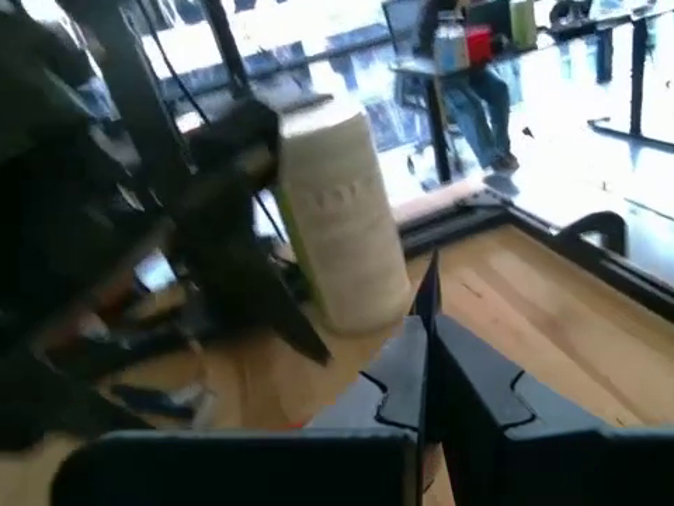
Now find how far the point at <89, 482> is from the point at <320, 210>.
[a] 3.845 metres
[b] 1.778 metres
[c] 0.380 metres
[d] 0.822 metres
c
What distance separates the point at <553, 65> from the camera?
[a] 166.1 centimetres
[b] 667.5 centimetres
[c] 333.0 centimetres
c
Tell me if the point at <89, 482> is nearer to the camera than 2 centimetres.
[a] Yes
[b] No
b
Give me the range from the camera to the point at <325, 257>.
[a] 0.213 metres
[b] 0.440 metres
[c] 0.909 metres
b
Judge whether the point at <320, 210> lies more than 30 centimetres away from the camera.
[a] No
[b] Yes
b
